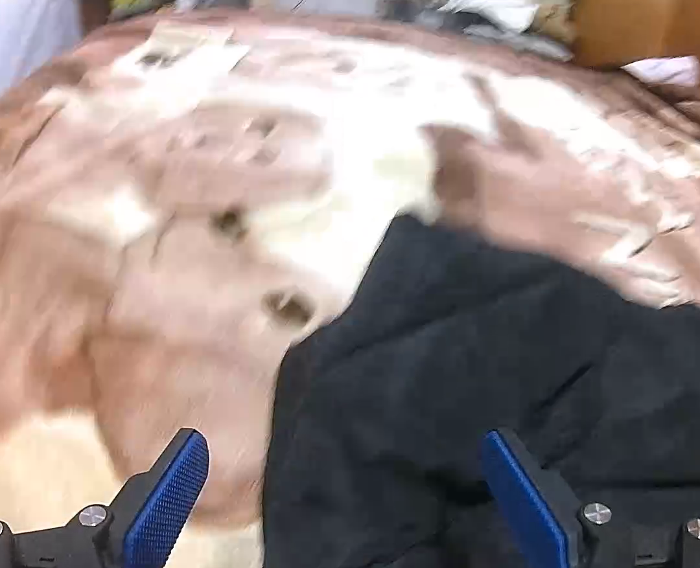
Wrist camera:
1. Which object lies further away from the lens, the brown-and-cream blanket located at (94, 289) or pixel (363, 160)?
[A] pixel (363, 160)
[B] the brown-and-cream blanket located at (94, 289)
[A]
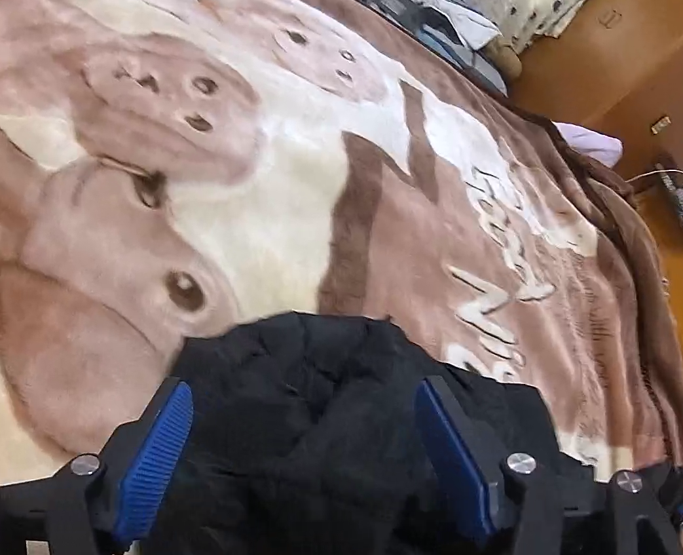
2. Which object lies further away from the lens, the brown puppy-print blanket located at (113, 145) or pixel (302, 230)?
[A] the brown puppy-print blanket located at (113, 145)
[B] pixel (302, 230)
[B]
